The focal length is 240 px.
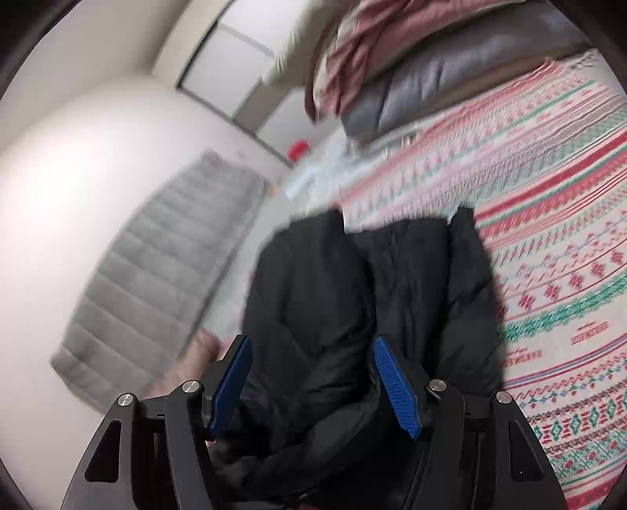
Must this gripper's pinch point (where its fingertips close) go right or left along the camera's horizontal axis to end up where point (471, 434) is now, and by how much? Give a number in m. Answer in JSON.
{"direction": "right", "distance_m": 0.052}

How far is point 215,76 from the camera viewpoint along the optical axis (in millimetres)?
1545

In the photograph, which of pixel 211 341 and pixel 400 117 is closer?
pixel 400 117

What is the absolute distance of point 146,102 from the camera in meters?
1.356

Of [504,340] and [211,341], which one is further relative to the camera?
[211,341]

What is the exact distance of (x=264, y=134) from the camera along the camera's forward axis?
197.1cm

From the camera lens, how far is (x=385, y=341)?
0.108 metres

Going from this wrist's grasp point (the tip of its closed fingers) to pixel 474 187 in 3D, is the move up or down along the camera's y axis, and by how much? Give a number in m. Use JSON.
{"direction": "up", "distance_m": 0.149}

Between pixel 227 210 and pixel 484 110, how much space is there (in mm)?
1333

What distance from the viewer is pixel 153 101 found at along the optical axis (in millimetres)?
1399

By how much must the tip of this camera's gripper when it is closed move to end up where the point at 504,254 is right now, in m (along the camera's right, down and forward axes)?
(0.191, -0.053, 0.057)

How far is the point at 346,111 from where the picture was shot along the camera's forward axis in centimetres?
52.1

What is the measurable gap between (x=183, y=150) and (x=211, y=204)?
0.653m

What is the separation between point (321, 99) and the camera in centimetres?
50.1

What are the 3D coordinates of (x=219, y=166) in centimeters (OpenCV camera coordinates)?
(-62.8, -70.8, 145.4)

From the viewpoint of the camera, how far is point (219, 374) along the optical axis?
7.9 centimetres

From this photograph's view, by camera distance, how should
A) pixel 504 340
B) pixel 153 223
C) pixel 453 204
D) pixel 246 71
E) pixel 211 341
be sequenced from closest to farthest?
1. pixel 504 340
2. pixel 453 204
3. pixel 211 341
4. pixel 153 223
5. pixel 246 71

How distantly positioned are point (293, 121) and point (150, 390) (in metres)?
2.133

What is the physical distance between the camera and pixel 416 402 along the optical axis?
68 mm

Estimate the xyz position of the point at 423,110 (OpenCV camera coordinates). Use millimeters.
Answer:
(261, -379, 436)

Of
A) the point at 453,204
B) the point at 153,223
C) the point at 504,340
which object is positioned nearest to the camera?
the point at 504,340

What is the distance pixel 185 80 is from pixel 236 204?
1.656 m

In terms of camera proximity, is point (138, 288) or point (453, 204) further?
point (138, 288)

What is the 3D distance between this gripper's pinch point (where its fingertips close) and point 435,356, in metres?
0.107

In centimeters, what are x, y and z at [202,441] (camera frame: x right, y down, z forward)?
(-3.1, 4.8, 5.1)

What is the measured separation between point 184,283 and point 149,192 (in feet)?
2.239

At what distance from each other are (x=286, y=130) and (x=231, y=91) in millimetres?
663
